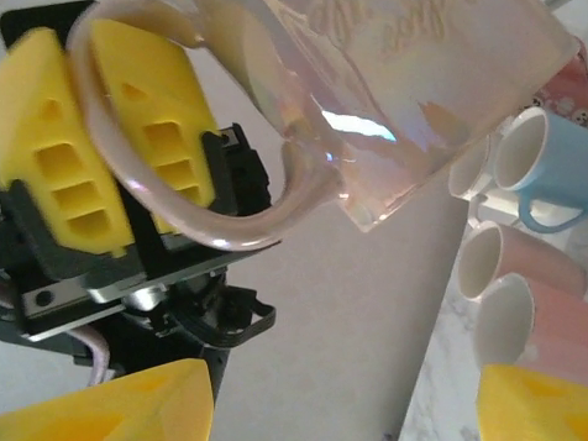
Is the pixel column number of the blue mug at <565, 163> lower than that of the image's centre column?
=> no
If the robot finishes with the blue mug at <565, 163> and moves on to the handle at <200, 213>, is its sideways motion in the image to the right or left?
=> left
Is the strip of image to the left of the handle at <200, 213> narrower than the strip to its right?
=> yes
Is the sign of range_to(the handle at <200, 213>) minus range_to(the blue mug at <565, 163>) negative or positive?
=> negative
